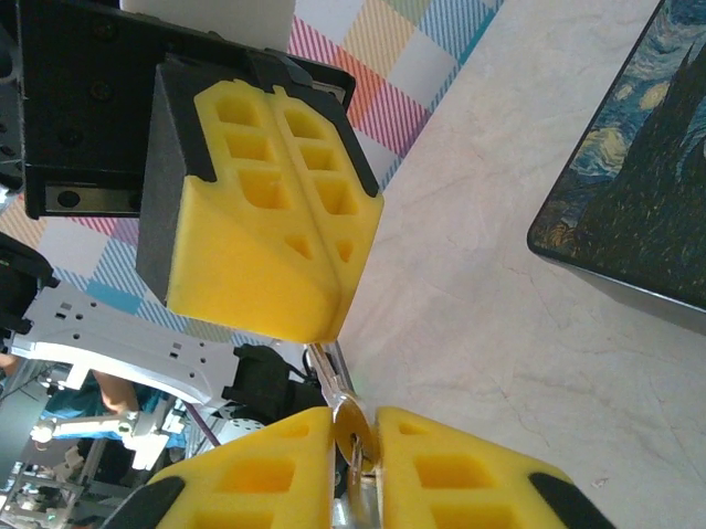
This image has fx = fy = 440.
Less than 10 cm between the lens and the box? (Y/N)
N

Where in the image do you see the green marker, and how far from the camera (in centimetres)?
Can't see any green marker

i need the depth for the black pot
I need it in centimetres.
Not in this picture

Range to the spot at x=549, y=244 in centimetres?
24.9 cm

